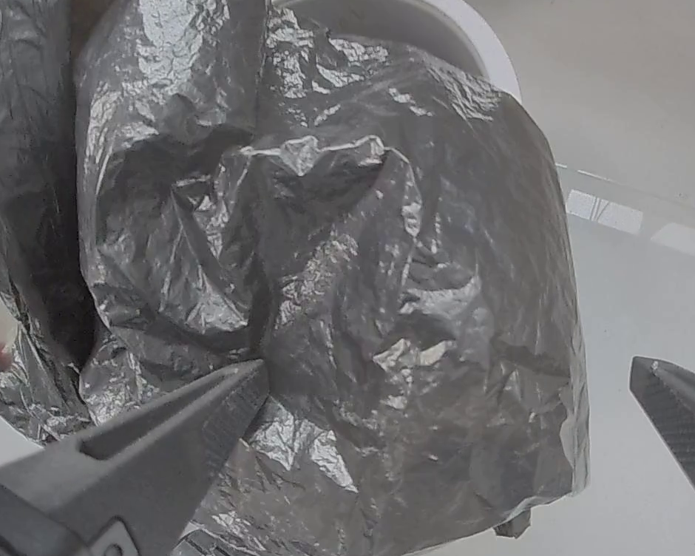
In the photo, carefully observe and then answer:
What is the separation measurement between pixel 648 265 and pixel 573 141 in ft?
0.50

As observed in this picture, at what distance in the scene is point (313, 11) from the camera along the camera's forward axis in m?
0.20

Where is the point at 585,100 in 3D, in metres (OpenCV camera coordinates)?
(0.260, -0.187, 0.336)

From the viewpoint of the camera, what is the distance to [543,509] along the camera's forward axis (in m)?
0.30

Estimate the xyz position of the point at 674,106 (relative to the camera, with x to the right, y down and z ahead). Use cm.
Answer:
(35.8, -17.3, 29.2)

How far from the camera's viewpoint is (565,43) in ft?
1.16

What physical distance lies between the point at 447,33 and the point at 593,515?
400 millimetres

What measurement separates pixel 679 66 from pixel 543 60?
174 mm

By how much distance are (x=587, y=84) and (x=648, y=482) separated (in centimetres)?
41.8

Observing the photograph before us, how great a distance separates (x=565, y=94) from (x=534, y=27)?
0.12 m

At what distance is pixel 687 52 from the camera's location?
11.25 inches

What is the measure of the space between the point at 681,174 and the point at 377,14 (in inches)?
13.56

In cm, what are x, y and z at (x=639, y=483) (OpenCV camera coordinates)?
(24.1, 20.2, 27.1)

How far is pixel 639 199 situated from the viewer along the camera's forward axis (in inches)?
11.88

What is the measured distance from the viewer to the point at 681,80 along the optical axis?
0.29 metres

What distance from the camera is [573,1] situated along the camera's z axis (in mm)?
355

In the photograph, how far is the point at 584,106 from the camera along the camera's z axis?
335mm

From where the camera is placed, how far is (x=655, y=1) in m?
0.31
